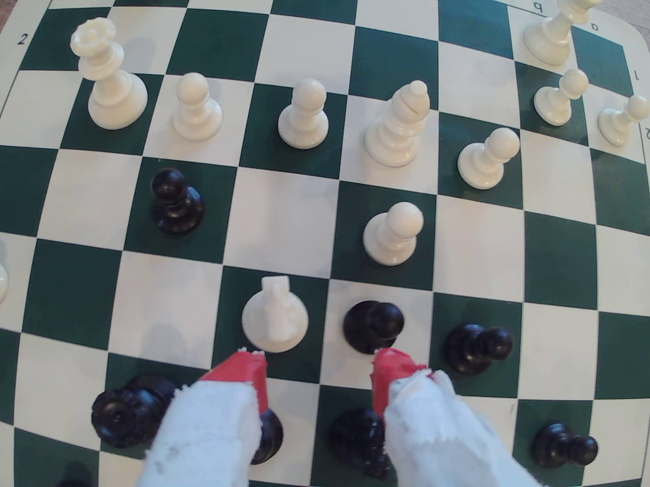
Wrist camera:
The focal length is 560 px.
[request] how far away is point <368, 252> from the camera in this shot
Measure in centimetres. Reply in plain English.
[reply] The estimated depth of point <368, 252> from the camera is 19.5 centimetres.
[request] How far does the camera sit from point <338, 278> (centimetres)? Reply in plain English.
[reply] From the viewpoint of this photo, point <338, 278> is 19.2 centimetres away.
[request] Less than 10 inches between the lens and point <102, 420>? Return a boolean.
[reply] True
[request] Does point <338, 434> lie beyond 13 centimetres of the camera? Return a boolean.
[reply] True
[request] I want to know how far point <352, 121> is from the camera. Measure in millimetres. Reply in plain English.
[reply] The camera is separated from point <352, 121> by 209 millimetres.
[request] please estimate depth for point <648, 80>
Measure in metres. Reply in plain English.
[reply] The estimated depth of point <648, 80> from the camera is 0.239 metres.
